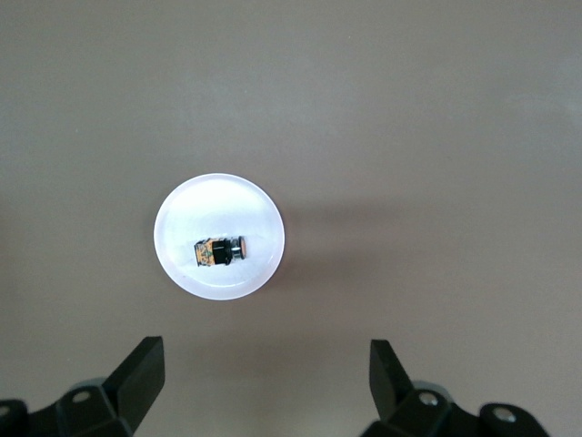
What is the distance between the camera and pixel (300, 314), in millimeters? I'd estimate 547 millimeters.
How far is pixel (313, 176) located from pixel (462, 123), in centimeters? I get 22.9 centimeters.
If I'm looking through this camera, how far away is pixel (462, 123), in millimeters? The depth is 506 millimeters.
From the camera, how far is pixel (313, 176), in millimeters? Pixel (313, 176) sits about 510 millimeters away.
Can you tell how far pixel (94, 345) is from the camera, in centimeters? Somewhere near 54.1 centimeters.
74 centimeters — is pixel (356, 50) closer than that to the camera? yes
